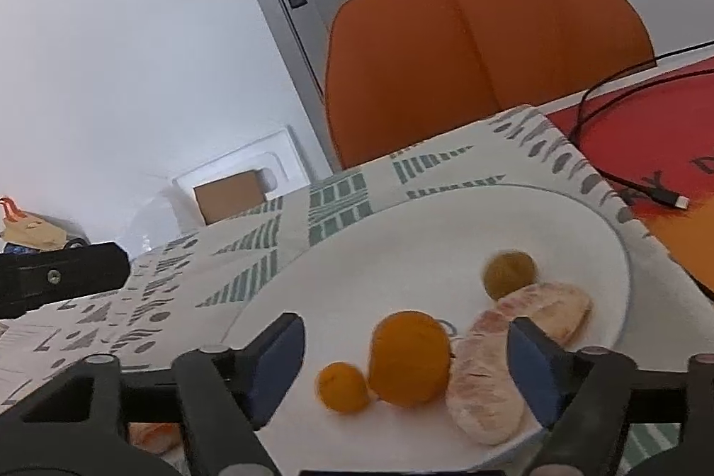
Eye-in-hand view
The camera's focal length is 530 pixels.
### Relative to where the small round orange at column 409, row 368 is in the frame, is the white plate at column 421, row 253 up or down?
Up.

### Quick check: is the small round orange at column 409, row 368 less than 3 inches wide?
Yes.

### Going from the white plate at column 421, row 253 to the small brownish-yellow round fruit at column 507, row 273, what are the camera-frame left/right, up/down and forward/back distances? Report lengths in inches.
Right: 1.6 inches; down: 0.2 inches; back: 2.2 inches.

